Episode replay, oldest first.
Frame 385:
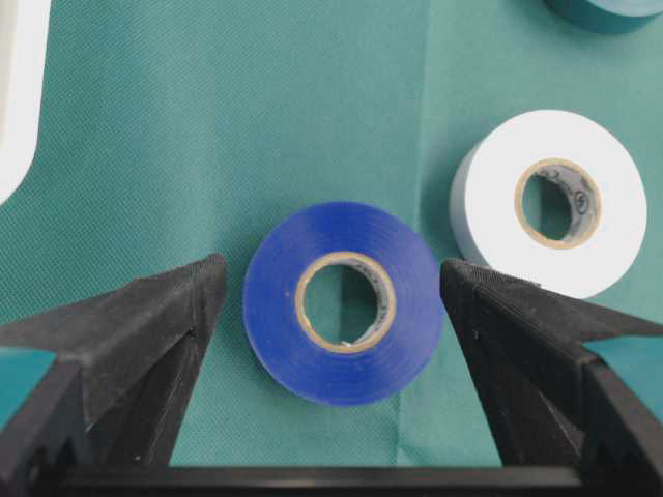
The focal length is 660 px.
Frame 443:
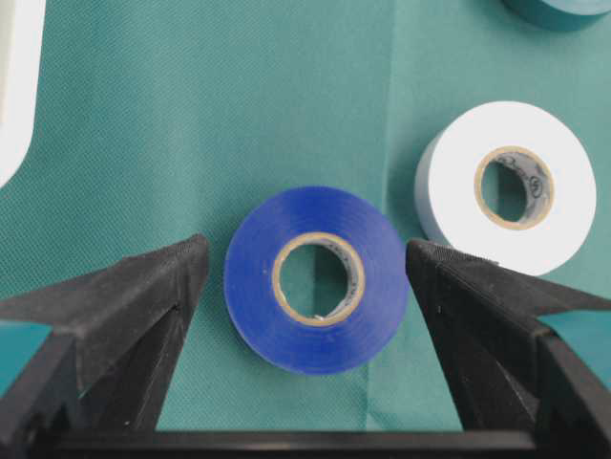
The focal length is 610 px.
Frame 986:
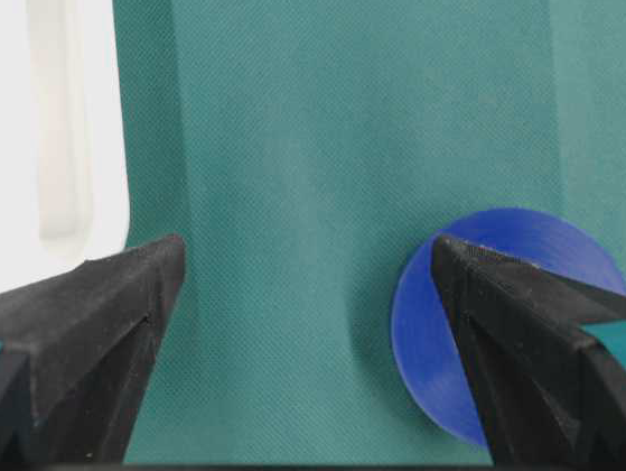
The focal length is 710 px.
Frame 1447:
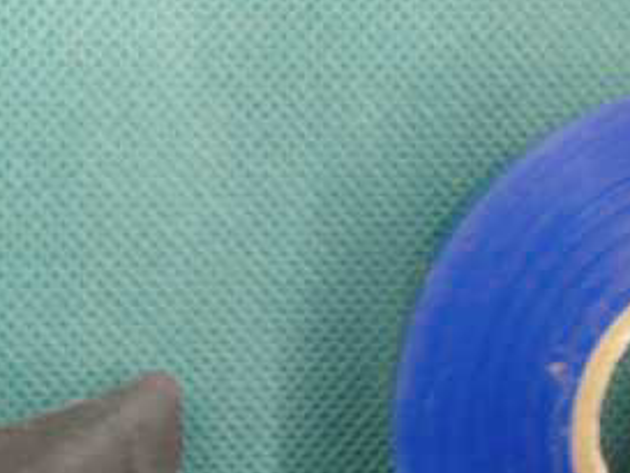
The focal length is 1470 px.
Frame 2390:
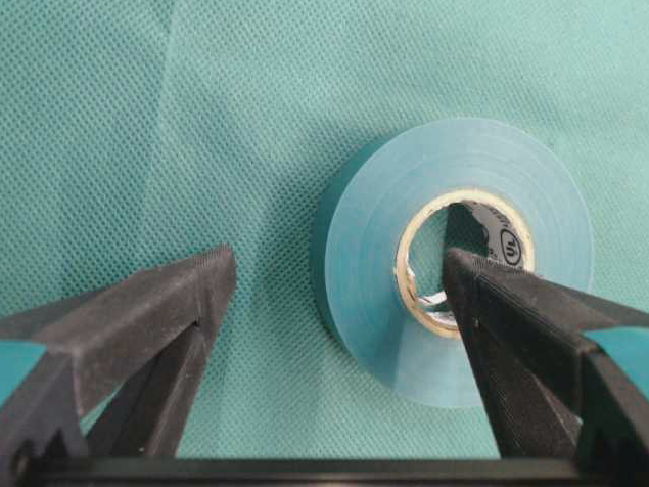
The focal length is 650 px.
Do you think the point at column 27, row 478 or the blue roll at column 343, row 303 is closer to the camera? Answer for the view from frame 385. Looks like the point at column 27, row 478.
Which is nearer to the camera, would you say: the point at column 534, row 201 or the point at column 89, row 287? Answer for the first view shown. Looks like the point at column 89, row 287.
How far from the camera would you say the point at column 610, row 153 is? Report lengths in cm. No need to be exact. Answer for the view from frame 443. Depth: 28 cm.
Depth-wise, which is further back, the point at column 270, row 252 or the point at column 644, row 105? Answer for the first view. Looks like the point at column 644, row 105.
